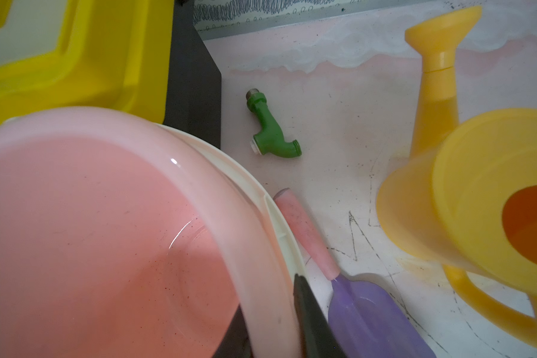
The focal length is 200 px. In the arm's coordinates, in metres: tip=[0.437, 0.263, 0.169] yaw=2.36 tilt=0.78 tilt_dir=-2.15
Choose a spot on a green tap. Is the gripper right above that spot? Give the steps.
Green tap: at (270, 130)
Spot straight below the gripper: (276, 289)
Gap right in the picture ≈ -0.032 m
Gap up in the picture ≈ 0.146 m
Picture right, in the arm's axes = (cos(yaw), sin(yaw)) = (cos(2.36), sin(2.36)) = (-0.710, 0.704)
Picture up, in the arm's axes = (-sin(yaw), cos(yaw)) = (-0.704, -0.710)
Move = gap right * picture right + gap up * picture up = -0.032 * (-0.710, 0.704) + 0.146 * (-0.704, -0.710) = (-0.080, -0.126) m
Goal = tip + move = (0.437, 0.263) + (-0.080, -0.126) = (0.357, 0.137) m
Length of the move = sqrt((-0.080)^2 + (-0.126)^2) = 0.149 m
Lined up (within 0.02 m)? 0.149 >= 0.02, so no
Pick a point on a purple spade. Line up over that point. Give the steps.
Purple spade: at (369, 316)
Spot straight below the gripper: (276, 289)
Gap right in the picture ≈ 0.068 m
Gap up in the picture ≈ -0.046 m
Picture right, in the arm's axes = (cos(yaw), sin(yaw)) = (cos(2.36), sin(2.36)) = (-0.710, 0.704)
Picture up, in the arm's axes = (-sin(yaw), cos(yaw)) = (-0.704, -0.710)
Move = gap right * picture right + gap up * picture up = 0.068 * (-0.710, 0.704) + (-0.046) * (-0.704, -0.710) = (-0.016, 0.081) m
Goal = tip + move = (0.437, 0.263) + (-0.016, 0.081) = (0.421, 0.344) m
Length of the move = sqrt((-0.016)^2 + 0.081^2) = 0.083 m
Lined up to begin with (within 0.02 m)? 0.083 >= 0.02, so no
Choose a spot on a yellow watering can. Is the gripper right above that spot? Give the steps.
Yellow watering can: at (487, 216)
Spot straight below the gripper: (276, 289)
Gap right in the picture ≈ 0.112 m
Gap up in the picture ≈ 0.034 m
Picture right, in the arm's axes = (cos(yaw), sin(yaw)) = (cos(2.36), sin(2.36)) = (-0.710, 0.704)
Picture up, in the arm's axes = (-sin(yaw), cos(yaw)) = (-0.704, -0.710)
Move = gap right * picture right + gap up * picture up = 0.112 * (-0.710, 0.704) + 0.034 * (-0.704, -0.710) = (-0.103, 0.055) m
Goal = tip + move = (0.437, 0.263) + (-0.103, 0.055) = (0.334, 0.318) m
Length of the move = sqrt((-0.103)^2 + 0.055^2) = 0.117 m
Lined up (within 0.02 m)? 0.117 >= 0.02, so no
